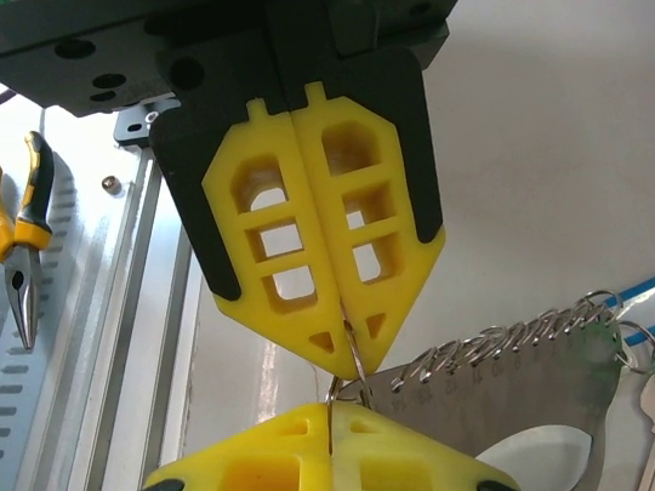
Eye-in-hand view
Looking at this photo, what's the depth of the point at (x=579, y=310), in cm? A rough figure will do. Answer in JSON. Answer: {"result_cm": 17}
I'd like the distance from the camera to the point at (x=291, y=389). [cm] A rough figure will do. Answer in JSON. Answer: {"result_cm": 22}
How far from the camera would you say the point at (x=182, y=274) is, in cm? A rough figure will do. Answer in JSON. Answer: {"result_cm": 27}
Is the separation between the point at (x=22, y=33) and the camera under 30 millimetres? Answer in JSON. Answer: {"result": false}
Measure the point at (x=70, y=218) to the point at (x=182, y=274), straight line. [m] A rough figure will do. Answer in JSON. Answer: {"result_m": 0.10}
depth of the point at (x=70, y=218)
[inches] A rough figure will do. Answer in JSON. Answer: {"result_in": 12}
